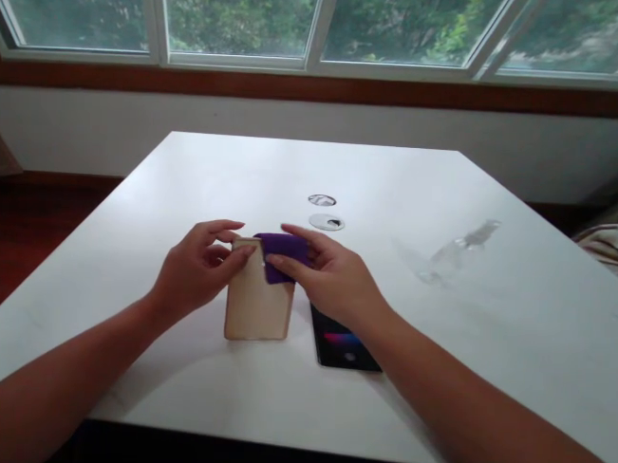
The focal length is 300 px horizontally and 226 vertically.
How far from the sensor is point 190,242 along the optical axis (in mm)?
274

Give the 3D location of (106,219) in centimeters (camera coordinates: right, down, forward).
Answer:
(-38.0, -3.4, 48.8)

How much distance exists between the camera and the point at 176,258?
271mm

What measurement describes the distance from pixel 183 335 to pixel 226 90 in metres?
1.998

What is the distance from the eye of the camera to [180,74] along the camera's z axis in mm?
1503

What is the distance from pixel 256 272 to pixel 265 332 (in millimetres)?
104

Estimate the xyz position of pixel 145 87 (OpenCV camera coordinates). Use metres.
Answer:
(-0.903, -1.066, 1.565)

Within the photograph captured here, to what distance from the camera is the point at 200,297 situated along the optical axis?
0.925 feet

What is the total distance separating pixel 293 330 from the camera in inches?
14.52

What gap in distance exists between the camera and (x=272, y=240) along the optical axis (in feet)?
1.064

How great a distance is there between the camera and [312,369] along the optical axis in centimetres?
33.2

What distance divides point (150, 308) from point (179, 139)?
2.759 ft

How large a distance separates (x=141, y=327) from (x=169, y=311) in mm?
34

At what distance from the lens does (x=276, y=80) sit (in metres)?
1.710

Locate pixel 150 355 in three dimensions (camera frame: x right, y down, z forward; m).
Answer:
(-0.164, 0.176, 0.268)

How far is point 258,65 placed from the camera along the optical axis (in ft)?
4.823

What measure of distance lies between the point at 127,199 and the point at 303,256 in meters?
0.449
